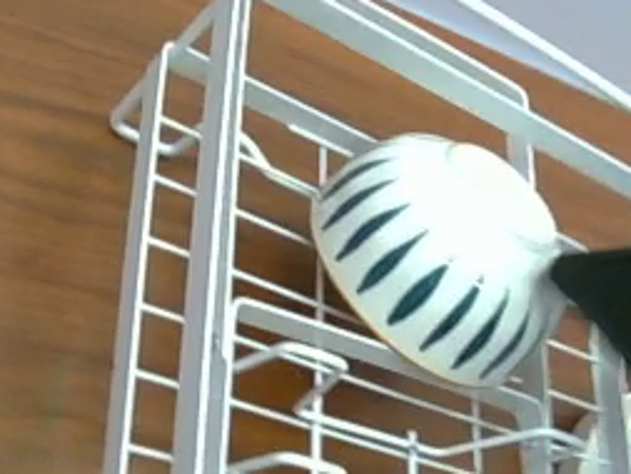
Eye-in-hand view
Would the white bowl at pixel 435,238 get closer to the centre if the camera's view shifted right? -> yes
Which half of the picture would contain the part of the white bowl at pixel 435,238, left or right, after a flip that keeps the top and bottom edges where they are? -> left
